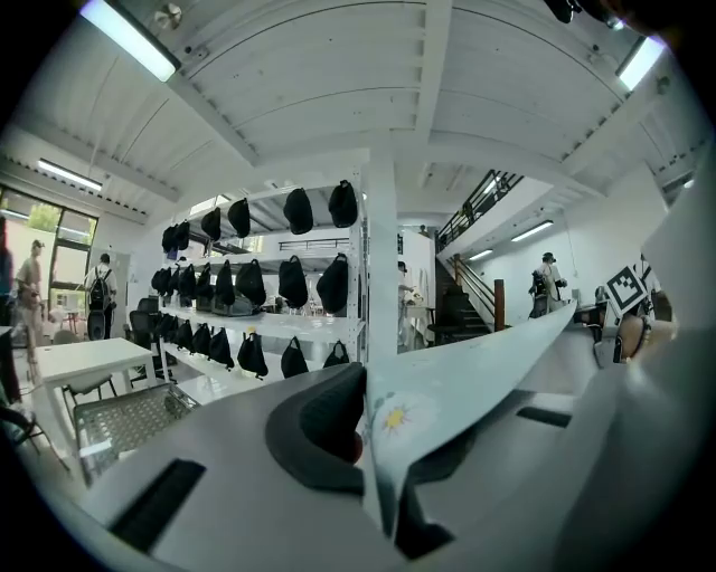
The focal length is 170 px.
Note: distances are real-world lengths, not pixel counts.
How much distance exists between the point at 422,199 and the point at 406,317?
18.661 ft

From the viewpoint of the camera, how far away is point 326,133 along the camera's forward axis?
4.592 ft

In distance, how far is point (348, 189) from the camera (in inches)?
31.43

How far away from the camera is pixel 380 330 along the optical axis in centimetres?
123.1

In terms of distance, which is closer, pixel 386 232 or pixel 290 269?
pixel 290 269

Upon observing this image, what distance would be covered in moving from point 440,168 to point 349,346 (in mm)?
7028

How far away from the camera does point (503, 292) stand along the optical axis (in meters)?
2.818

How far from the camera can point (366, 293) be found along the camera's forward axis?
4.242ft

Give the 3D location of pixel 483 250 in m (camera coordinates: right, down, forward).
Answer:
(3.941, -1.046, 4.626)

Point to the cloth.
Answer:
[470, 375]

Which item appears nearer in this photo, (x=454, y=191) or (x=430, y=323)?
(x=430, y=323)

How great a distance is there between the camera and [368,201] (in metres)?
1.317

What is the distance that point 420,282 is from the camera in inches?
145.20

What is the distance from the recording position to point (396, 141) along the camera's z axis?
4.524 ft

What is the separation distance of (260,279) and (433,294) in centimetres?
295.3

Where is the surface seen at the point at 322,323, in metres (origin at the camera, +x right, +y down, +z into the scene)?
(-0.248, 0.267, 1.096)

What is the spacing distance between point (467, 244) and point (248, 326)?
5.216 m

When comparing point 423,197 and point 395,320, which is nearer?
point 395,320
